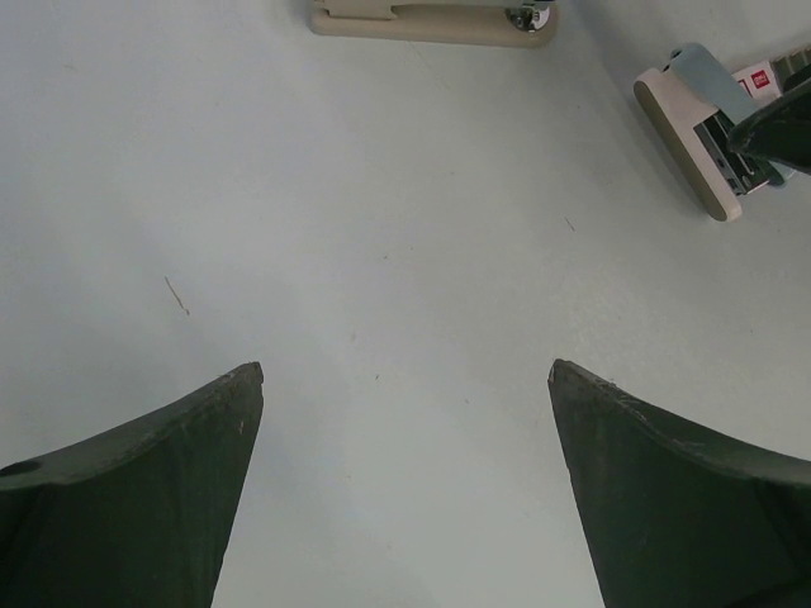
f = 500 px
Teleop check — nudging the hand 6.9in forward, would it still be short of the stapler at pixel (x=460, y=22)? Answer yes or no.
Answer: Yes
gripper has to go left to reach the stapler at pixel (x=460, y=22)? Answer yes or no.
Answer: No
